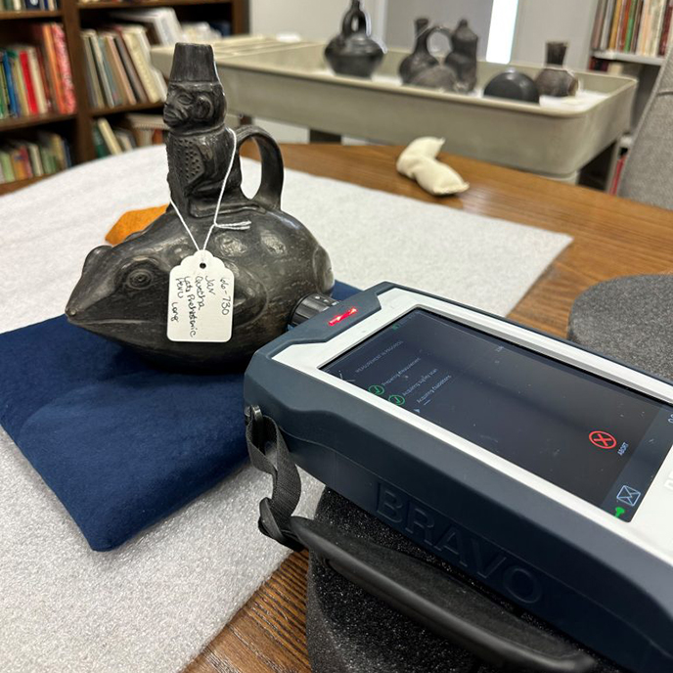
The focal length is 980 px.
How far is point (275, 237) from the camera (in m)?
0.627
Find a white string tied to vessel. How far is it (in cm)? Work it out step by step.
Pixel: (217, 207)
Edges: (201, 261), (235, 133)
Size in pixels = √((235 − 201)² + (261 − 133)²) = 132 px
Physical size ≈ 8.4 cm
Distance from the camera = focal length × physical size / size in pixels = 980 × 8.4 / 132 = 62.4 cm
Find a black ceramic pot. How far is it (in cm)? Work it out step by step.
Pixel: (236, 238)
Edges: (177, 367), (209, 47)
Size in pixels = √((209 − 177)² + (367 − 47)²) = 322 px
Physical size ≈ 20.2 cm
Distance from the camera = focal length × physical size / size in pixels = 980 × 20.2 / 322 = 61.5 cm
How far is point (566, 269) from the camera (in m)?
0.834
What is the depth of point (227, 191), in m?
0.626
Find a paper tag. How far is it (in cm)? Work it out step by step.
Pixel: (201, 299)
Edges: (199, 340), (203, 250)
Size in pixels = √((203 − 199)² + (340 − 250)²) = 90 px
Physical size ≈ 5.6 cm
Distance from the camera = focal length × physical size / size in pixels = 980 × 5.6 / 90 = 61.0 cm
